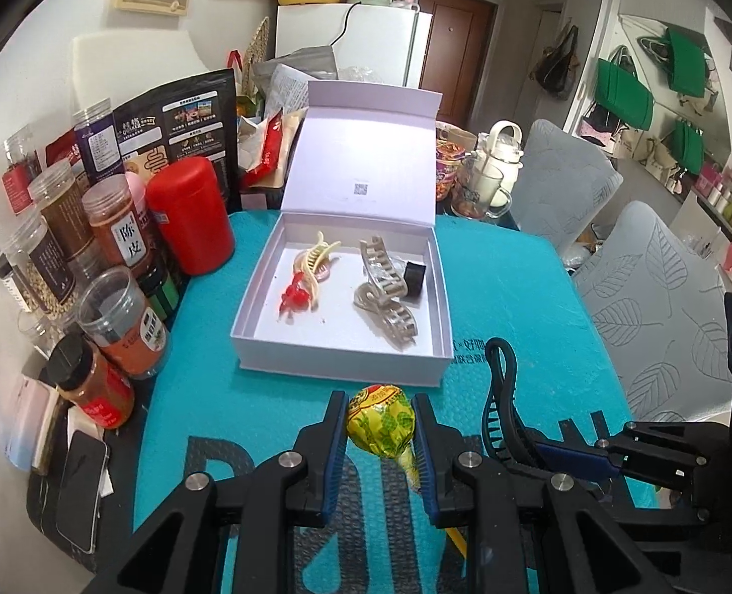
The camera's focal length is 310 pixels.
the spot at pixel x=339, y=289 distance to camera - 404 millimetres
camera depth of the spot at pixel x=260, y=212 - 498 millimetres
the spot at pixel x=373, y=323 depth - 373 millimetres
the spot at pixel x=638, y=361 depth from viewpoint - 382 millimetres
the spot at pixel x=369, y=66 vs the spot at pixel x=334, y=143 closest - the spot at pixel x=334, y=143
distance from the spot at pixel x=385, y=394 to the spot at pixel x=373, y=323 - 267 millimetres
distance the spot at pixel x=638, y=361 to the spot at pixel x=334, y=143 - 644 millimetres
the spot at pixel x=385, y=394 range from camera - 106 millimetres
